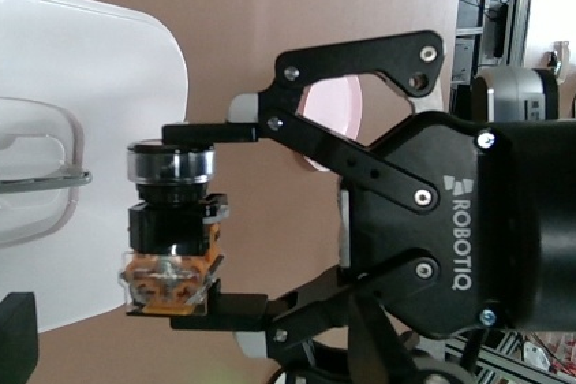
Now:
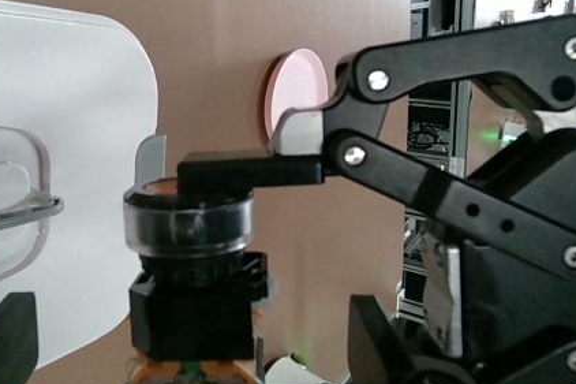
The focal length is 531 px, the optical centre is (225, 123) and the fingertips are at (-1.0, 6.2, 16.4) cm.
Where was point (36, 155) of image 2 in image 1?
[72, 131]
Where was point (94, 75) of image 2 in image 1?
[130, 65]
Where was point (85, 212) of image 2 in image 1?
[110, 187]
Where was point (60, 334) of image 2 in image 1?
[81, 299]
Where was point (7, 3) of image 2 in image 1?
out of view
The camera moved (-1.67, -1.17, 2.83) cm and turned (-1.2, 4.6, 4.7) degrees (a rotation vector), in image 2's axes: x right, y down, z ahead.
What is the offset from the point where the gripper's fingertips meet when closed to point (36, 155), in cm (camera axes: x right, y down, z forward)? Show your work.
Match in image 1: (72, 131)
Lens distortion: small
Corrected for the turn = (72, 131) rotated by (1.2, -4.6, -4.7) degrees = (25, 135)
Shift in y = 135 - 155 = -20 px
Pixels from centre = 135 - 123 = 12 px
Depth = (focal length * move down - pixels from centre * move ahead) / shift = (531 * (-1.17) - 12 * 2.83) / (-20) = (-621.27 - 33.96) / (-20) = -655.23 / (-20) = 32.8 cm
Right of the camera = (x - centre x) * depth / focal length = (36 - 225) * 32.8 / 531 = -11.7 cm
Down from the camera = (y - centre y) * depth / focal length = (155 - 123) * 32.8 / 531 = 2.0 cm
Offset = (right, down, depth) - fingertips = (-11.7, 2.0, 32.8) - (-1.0, 6.2, 16.4) = (-10.7, -4.2, 16.4) cm
Between the fingers? no
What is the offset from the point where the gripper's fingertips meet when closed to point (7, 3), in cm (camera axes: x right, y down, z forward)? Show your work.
Match in image 1: out of view, so can't triangulate
Estimated depth: about 30.8 cm
Right of the camera = (x - centre x) * depth / focal length = (7 - 225) * 30.8 / 531 = -12.6 cm
Down from the camera = (y - centre y) * depth / focal length = (3 - 123) * 30.8 / 531 = -7.0 cm
Offset = (right, down, depth) - fingertips = (-12.6, -7.0, 30.8) - (-1.0, 6.2, 16.4) = (-11.6, -13.2, 14.4) cm
Between the fingers? no
